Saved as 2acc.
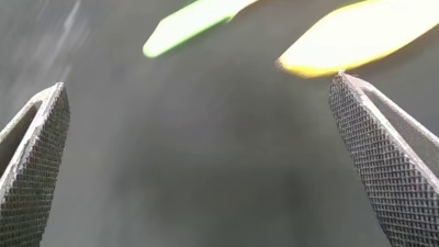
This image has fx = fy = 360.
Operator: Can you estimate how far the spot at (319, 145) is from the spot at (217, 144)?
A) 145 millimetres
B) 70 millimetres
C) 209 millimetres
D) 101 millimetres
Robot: B
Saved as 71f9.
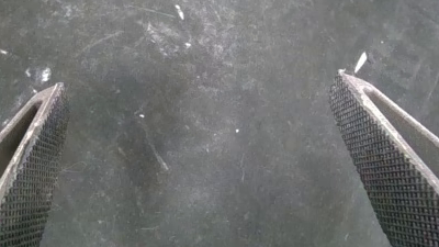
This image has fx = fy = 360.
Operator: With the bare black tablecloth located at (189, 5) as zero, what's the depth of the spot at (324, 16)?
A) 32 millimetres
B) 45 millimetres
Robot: B
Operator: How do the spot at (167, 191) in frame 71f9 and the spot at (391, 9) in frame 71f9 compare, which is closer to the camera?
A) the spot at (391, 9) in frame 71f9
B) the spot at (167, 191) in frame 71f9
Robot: B
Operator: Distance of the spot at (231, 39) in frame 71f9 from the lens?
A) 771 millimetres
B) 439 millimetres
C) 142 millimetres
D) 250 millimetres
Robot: D
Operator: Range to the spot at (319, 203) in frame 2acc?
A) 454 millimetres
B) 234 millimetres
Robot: B
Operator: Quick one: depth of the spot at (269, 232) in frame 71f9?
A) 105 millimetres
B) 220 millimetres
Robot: B
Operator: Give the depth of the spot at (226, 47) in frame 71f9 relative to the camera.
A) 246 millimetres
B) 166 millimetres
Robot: A
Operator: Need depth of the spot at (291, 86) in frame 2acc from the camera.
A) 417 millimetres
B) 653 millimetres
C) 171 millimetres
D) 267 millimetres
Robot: D
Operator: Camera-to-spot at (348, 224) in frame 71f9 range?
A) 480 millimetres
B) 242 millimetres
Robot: B
